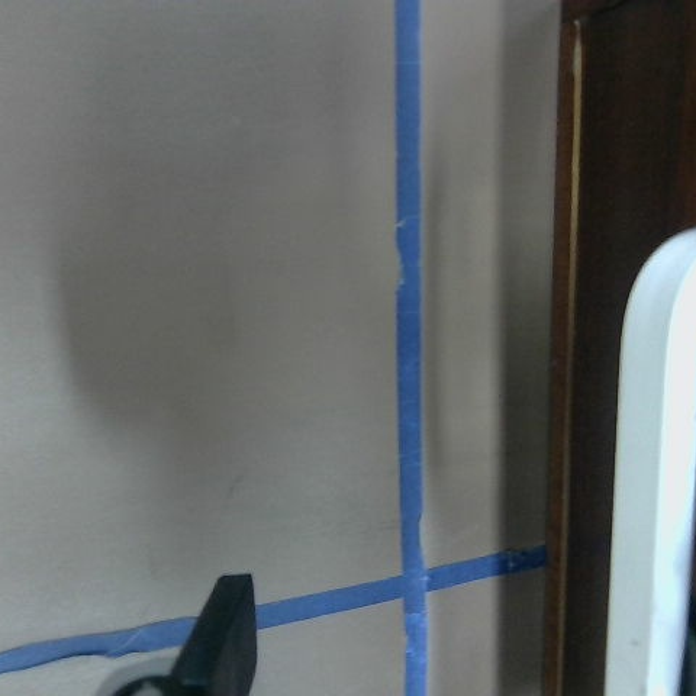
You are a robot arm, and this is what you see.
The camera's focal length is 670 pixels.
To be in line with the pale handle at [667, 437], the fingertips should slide 4 centimeters right.
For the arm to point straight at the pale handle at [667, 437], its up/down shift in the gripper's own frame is 4 centimeters up.
